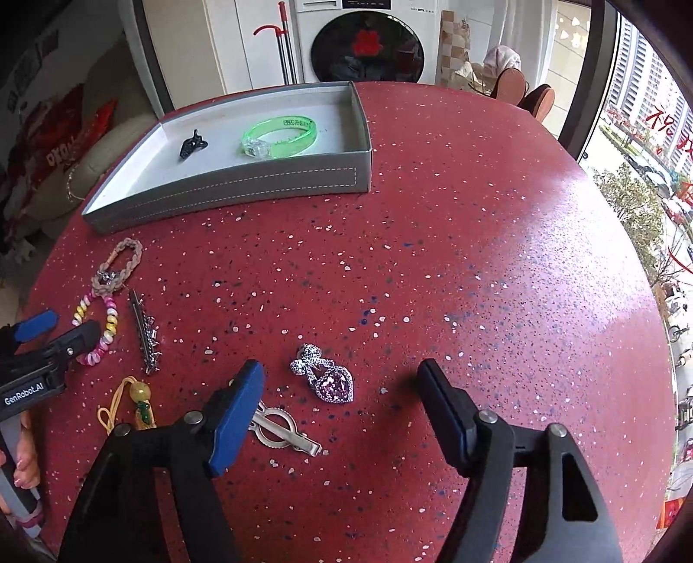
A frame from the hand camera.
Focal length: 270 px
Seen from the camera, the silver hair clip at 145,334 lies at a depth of 13.3 centimeters.
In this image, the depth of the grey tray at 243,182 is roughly 17.4 centimeters.
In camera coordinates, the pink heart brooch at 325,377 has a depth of 11.8 centimeters.
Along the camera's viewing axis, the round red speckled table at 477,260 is 15.6 centimeters out.
